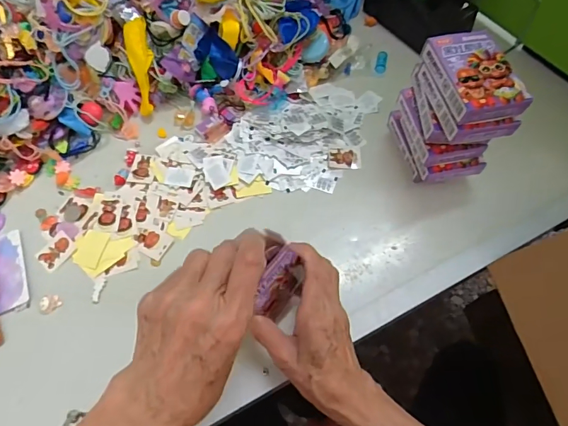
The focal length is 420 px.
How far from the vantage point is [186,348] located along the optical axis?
9.65 inches

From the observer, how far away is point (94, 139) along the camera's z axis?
520 mm

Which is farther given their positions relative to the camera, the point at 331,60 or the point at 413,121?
the point at 331,60

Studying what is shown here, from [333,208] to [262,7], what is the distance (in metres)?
0.257

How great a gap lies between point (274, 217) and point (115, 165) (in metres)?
0.213

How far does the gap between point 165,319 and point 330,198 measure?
0.282 m

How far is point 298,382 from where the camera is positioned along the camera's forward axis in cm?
35.0

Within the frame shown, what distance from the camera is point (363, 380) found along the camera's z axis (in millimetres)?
357

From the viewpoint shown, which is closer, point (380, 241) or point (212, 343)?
point (212, 343)

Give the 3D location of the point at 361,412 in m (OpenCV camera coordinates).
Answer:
(0.063, 0.161, 0.339)

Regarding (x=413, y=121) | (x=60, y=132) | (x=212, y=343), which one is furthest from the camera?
(x=60, y=132)

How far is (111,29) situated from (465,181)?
460 mm

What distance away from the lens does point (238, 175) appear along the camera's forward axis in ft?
1.622

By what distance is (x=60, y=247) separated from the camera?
0.461 m

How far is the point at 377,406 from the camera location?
1.134 feet

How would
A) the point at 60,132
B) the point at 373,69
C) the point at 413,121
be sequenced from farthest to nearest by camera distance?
the point at 373,69 > the point at 60,132 > the point at 413,121

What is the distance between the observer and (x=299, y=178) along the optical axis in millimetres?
496

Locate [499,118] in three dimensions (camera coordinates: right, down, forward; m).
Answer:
(0.199, -0.088, 0.387)

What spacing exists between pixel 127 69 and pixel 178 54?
0.071 meters

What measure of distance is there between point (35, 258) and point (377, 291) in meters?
0.370

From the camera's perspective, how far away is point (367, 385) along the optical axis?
0.354 metres

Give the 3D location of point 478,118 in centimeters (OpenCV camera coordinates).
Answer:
(17.7, -8.6, 38.1)

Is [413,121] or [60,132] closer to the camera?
[413,121]
